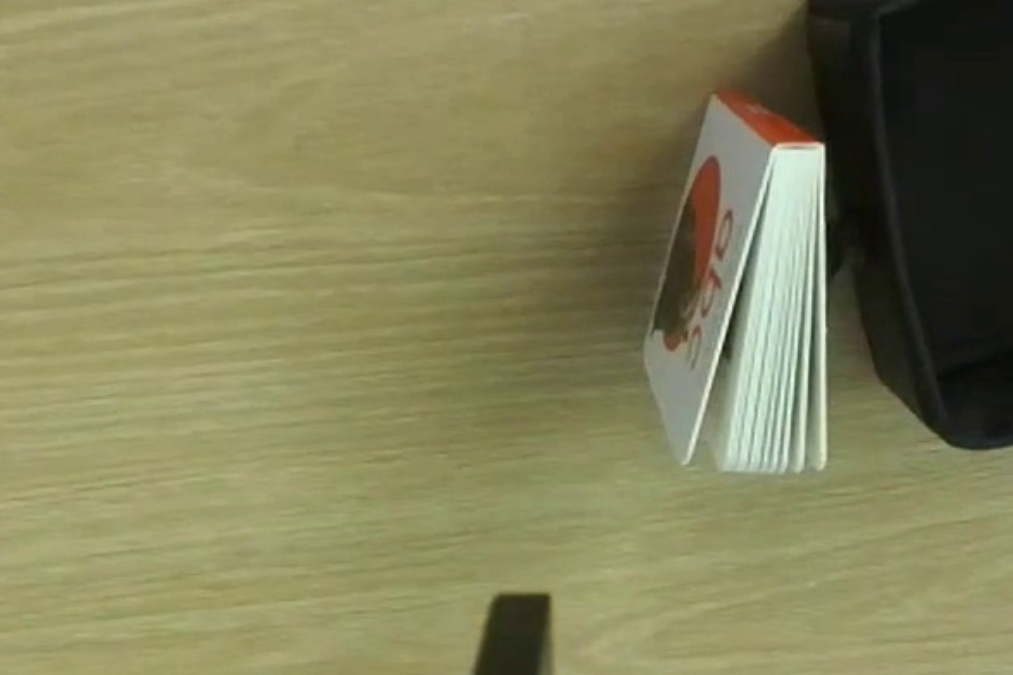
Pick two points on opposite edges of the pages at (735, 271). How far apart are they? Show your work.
Physical size ≈ 11.0 cm
Edges: (735, 93), (735, 472)
Apparent size = 472 - 93 = 379 px
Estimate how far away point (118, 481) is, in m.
0.424
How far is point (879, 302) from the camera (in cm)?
39.2
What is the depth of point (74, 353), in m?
0.405
